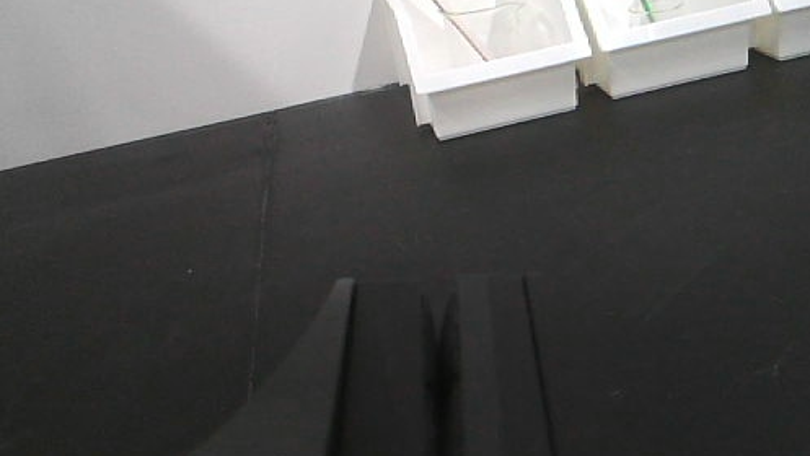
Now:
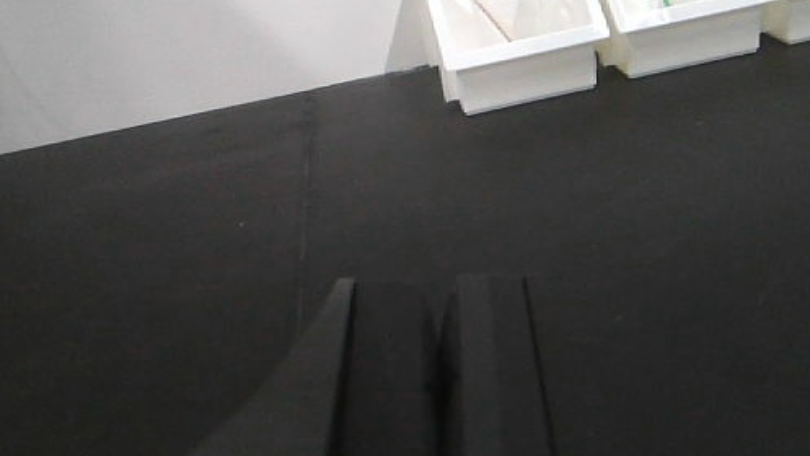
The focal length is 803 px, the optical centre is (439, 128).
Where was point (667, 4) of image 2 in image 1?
[651, 19]
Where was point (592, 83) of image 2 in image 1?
[573, 105]
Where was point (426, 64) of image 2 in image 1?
[395, 82]
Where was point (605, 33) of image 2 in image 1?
[587, 51]
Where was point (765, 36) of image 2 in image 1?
[754, 53]
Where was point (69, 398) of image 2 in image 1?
out of view
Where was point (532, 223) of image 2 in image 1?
[512, 268]
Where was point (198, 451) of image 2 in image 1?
on the gripper
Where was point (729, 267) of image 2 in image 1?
[735, 322]
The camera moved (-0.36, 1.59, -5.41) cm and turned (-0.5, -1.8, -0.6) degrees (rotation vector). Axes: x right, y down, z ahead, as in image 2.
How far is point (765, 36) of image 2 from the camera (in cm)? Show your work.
In image 1: (754, 53)
Lens distortion: small
Without the rotation = (754, 53) rotated by (0.5, 1.8, 0.6) degrees = (785, 48)
Parallax in x = 785 - 765 = 20 px
Pixels from centre = 785 - 439 = 346 px
Depth = (focal length * move right - pixels from centre * move ahead) / parallax = (803 * (-0.36) - 346 * (-5.41)) / 20 = (-289.08 - (-1871.86)) / 20 = 1582.78 / 20 = 79.1 cm
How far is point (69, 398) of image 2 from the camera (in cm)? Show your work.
In image 1: out of view, so can't triangulate
Estimated depth: about 44.5 cm
